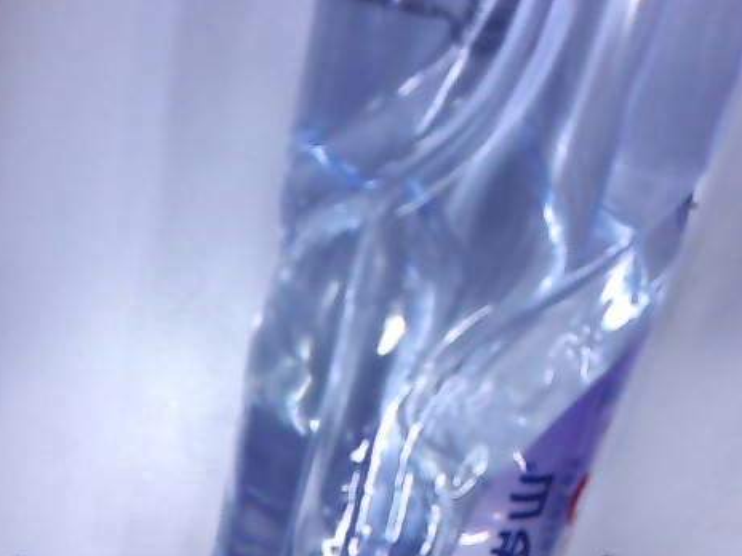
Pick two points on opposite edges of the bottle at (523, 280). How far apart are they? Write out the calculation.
Real span: about 7.0 cm
Endpoints: (284, 237), (654, 305)
Apparent span = sqrt((654 - 284)^2 + (305 - 237)^2) = 376 px
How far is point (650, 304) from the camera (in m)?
0.133
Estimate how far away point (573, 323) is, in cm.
13.5
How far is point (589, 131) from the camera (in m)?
0.125
